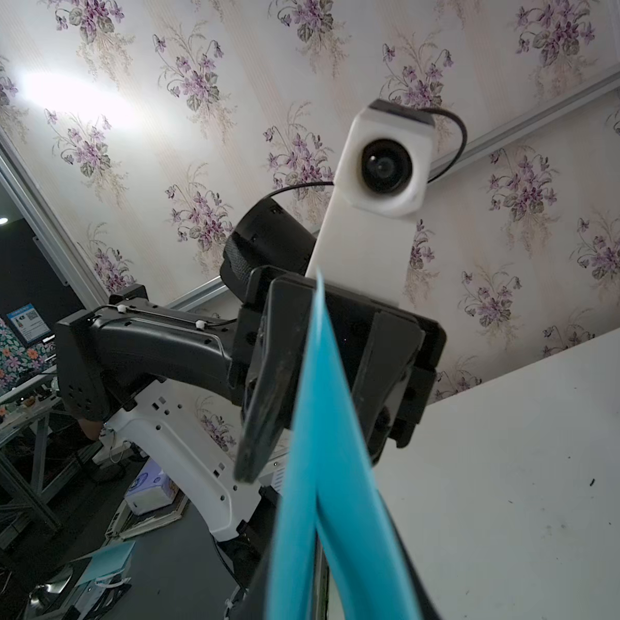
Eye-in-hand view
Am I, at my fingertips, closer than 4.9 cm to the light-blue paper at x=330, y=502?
Yes

